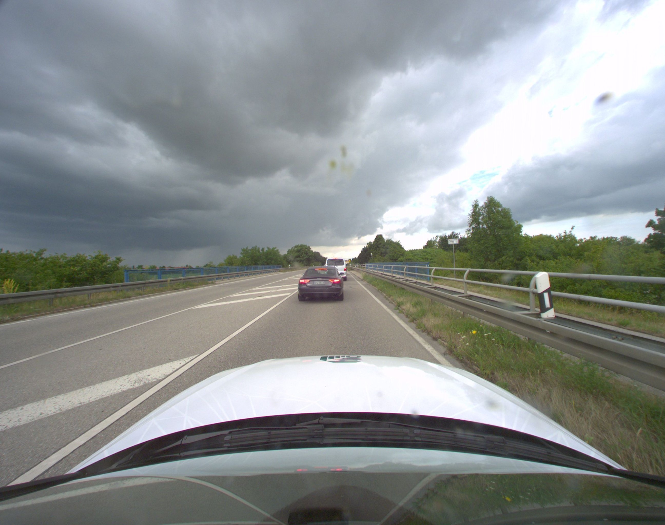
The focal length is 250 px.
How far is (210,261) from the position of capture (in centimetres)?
4429

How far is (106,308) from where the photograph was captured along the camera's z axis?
9069mm

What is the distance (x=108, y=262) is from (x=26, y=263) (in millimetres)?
3749

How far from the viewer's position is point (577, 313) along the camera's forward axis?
6.20 m

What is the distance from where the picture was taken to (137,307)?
29.8 feet

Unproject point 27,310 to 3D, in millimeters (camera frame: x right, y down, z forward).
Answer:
(-9748, 1530, 7836)

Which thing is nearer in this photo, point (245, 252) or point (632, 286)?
point (632, 286)

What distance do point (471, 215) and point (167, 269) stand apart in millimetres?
19046

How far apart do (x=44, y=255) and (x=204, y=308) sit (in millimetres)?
9984

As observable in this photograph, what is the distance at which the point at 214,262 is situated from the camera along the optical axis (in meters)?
45.4

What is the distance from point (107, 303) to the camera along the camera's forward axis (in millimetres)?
10097

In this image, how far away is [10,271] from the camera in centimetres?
1064

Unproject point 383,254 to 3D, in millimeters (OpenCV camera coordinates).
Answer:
(10031, -1448, 53437)

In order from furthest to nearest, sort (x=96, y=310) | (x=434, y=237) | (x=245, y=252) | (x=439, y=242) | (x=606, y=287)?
(x=434, y=237) > (x=439, y=242) > (x=245, y=252) > (x=96, y=310) > (x=606, y=287)

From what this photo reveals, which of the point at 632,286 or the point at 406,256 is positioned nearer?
the point at 632,286

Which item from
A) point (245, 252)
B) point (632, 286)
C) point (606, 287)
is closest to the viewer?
point (632, 286)

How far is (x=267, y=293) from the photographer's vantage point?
1254cm

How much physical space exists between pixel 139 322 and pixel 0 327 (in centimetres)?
328

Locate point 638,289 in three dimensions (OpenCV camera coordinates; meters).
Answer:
(8.74, 0.80, 7.20)

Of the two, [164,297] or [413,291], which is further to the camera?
[164,297]

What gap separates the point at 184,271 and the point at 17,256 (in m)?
7.71

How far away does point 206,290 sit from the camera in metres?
14.8

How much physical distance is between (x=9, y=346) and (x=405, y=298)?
9322 millimetres
